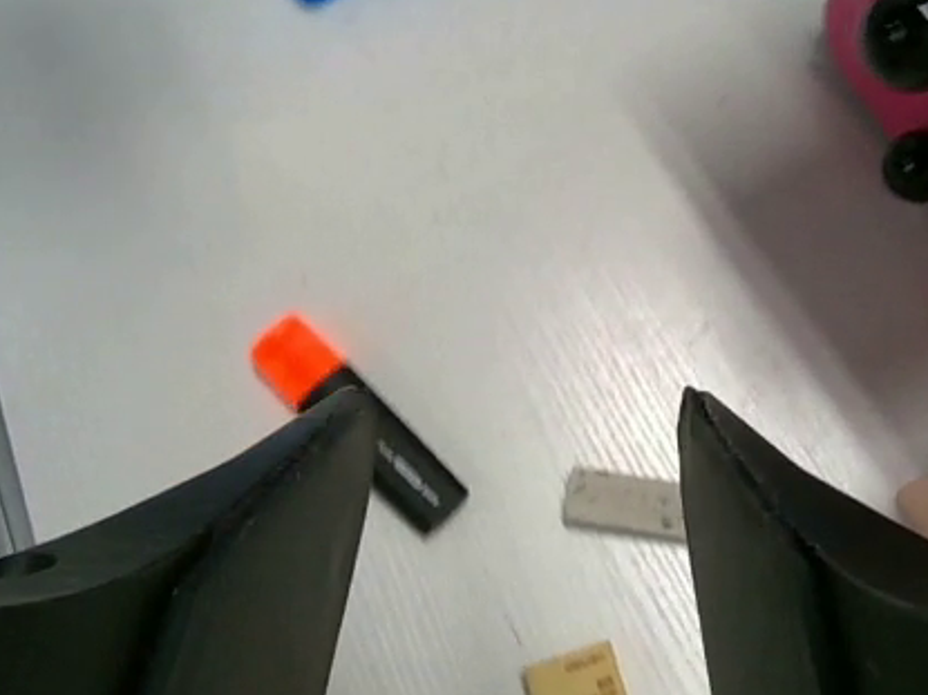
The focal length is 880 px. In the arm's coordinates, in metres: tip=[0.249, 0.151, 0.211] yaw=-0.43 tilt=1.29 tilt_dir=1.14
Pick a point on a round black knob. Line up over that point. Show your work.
Round black knob: pixel (922, 23)
Going straight down, the gripper lands at: (545, 564)
Error right in the picture ~ 0.101 m
Error up in the picture ~ 0.117 m
Picture right, in the arm's axes = (cos(yaw), sin(yaw)) = (cos(-0.43), sin(-0.43)) = (0.909, -0.417)
Picture up, in the arm's axes = (-sin(yaw), cos(yaw)) = (0.417, 0.909)
Move = error right * picture right + error up * picture up = 0.101 * (0.909, -0.417) + 0.117 * (0.417, 0.909) = (0.141, 0.064) m
New position = tip + move = (0.249, 0.151) + (0.141, 0.064) = (0.390, 0.215) m
Length of the move = sqrt(0.141**2 + 0.064**2) = 0.155 m
Lined up already (within 0.02 m)? 0.155 >= 0.02, so no
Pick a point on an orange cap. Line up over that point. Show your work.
Orange cap: pixel (296, 358)
Going straight down, the gripper lands at: (545, 564)
Error right in the picture ~ -0.101 m
Error up in the picture ~ 0.078 m
Picture right, in the arm's axes = (cos(yaw), sin(yaw)) = (cos(-0.43), sin(-0.43)) = (0.909, -0.417)
Picture up, in the arm's axes = (-sin(yaw), cos(yaw)) = (0.417, 0.909)
Move = error right * picture right + error up * picture up = -0.101 * (0.909, -0.417) + 0.078 * (0.417, 0.909) = (-0.059, 0.113) m
New position = tip + move = (0.249, 0.151) + (-0.059, 0.113) = (0.190, 0.264) m
Length of the move = sqrt((-0.059)**2 + 0.113**2) = 0.127 m
Lined up already (within 0.02 m)? 0.127 >= 0.02, so no
